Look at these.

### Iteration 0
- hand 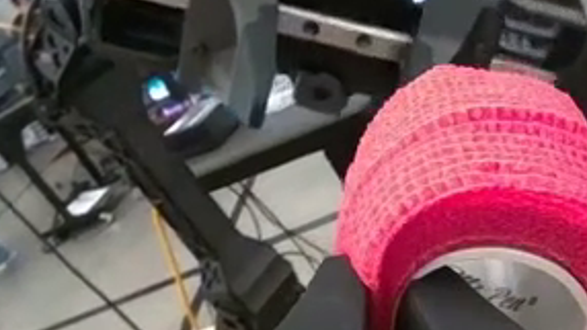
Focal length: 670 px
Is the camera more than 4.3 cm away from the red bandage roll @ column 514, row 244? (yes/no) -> yes
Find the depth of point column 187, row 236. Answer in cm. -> 63.9 cm
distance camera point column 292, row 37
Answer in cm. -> 26.0 cm

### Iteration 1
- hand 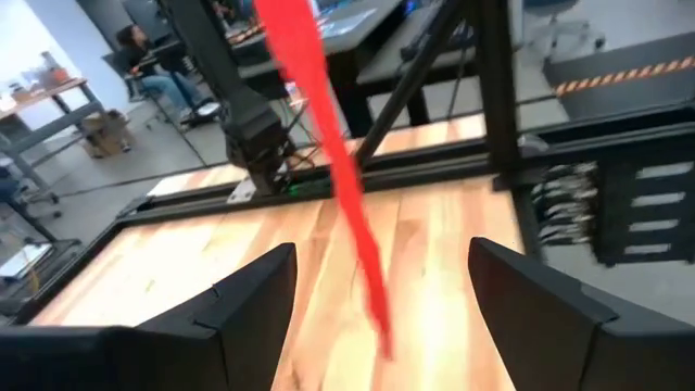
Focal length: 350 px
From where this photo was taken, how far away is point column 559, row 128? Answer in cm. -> 47.1 cm
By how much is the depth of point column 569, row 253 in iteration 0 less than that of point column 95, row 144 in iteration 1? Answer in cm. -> 428.8 cm
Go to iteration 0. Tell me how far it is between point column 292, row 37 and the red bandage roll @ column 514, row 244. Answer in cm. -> 18.6 cm
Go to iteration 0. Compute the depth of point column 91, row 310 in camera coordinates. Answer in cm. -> 351.9 cm
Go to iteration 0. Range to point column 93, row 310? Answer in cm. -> 350.3 cm
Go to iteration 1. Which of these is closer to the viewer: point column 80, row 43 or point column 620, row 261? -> point column 620, row 261
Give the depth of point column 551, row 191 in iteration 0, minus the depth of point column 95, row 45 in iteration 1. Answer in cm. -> -435.2 cm
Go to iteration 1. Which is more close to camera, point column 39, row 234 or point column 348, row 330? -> point column 348, row 330
